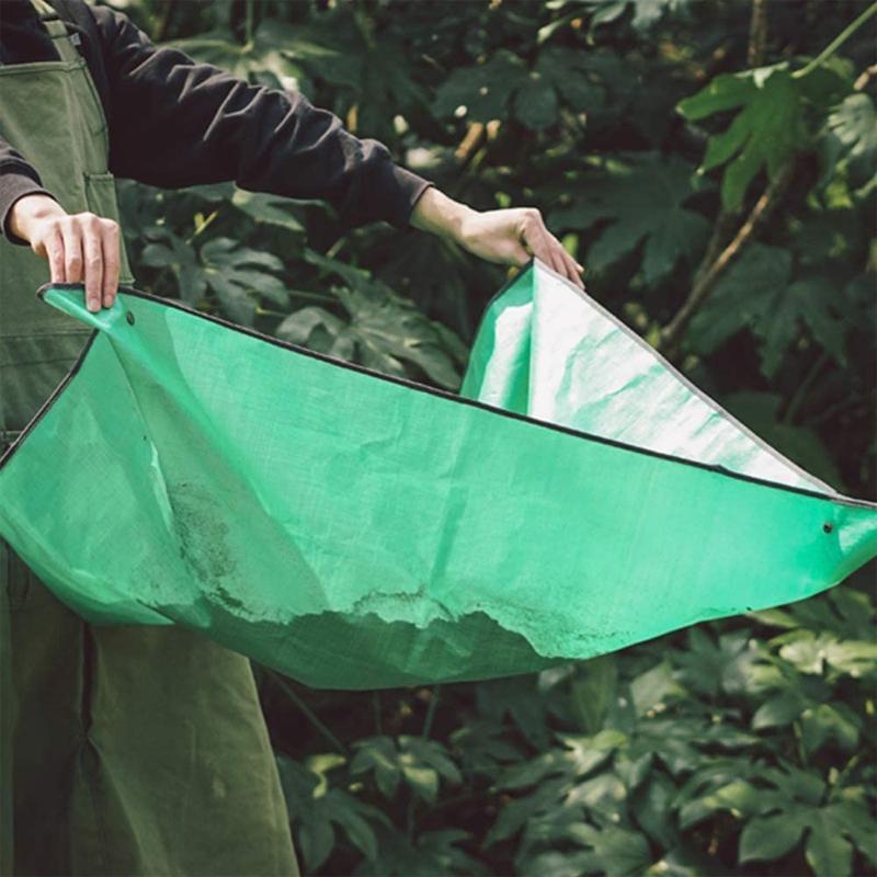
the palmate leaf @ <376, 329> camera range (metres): 3.44
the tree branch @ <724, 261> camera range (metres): 3.92
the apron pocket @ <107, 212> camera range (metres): 2.48
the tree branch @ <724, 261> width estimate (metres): 0.02
